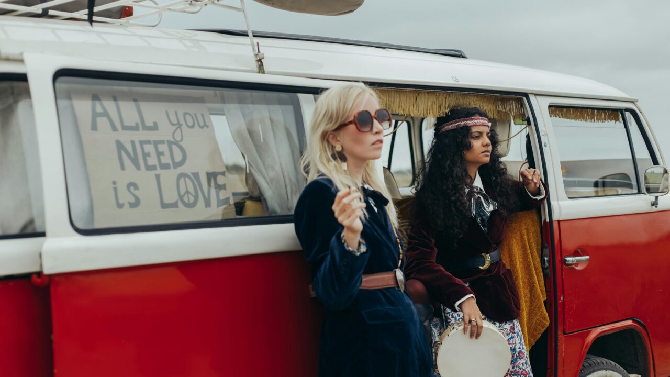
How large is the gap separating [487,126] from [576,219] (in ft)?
2.80

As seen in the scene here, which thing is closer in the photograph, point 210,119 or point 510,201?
point 210,119

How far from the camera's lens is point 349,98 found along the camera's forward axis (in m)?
2.20

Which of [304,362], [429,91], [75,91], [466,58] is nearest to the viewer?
[75,91]

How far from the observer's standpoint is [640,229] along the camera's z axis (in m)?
3.82

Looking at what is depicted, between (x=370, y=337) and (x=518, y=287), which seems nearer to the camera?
(x=370, y=337)

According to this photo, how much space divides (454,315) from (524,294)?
0.63 m

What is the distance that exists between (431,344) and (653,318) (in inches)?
72.4

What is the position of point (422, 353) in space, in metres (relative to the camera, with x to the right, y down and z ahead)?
(0.33, 0.62, 2.26)

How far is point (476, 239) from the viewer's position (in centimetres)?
309

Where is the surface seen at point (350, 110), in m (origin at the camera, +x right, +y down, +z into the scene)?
(0.06, -0.29, 2.19)

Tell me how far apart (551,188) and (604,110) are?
2.92ft

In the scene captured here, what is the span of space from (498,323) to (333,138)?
58.8 inches

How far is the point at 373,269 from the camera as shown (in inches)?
86.6

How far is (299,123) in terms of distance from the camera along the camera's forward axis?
2.56m

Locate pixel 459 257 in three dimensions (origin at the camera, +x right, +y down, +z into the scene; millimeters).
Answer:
(652, 360, 3107)

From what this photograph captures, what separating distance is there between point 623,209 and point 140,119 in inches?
119

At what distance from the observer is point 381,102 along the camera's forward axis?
2.97m

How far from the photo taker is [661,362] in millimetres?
3969

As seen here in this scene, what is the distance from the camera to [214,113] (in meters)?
2.38

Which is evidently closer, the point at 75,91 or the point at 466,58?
the point at 75,91

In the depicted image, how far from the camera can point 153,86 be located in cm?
222

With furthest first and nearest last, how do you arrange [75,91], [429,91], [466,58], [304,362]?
1. [466,58]
2. [429,91]
3. [304,362]
4. [75,91]
